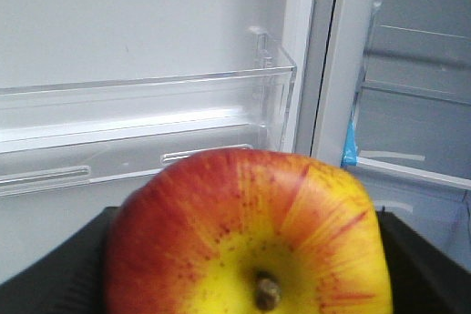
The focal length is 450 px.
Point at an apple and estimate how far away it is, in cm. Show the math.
Position in the image: (245, 257)
Opposite edges: (105, 255), (383, 255)
Apparent size = 383 - 105 = 278 px
Physical size ~ 5.8 cm
Distance = focal length * physical size / apparent size = 450 * 5.8 / 278 = 9.4 cm
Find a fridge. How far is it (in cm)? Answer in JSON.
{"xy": [293, 62], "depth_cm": 39.8}
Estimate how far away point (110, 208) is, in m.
0.11
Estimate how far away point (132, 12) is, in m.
0.38
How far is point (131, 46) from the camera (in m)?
0.40
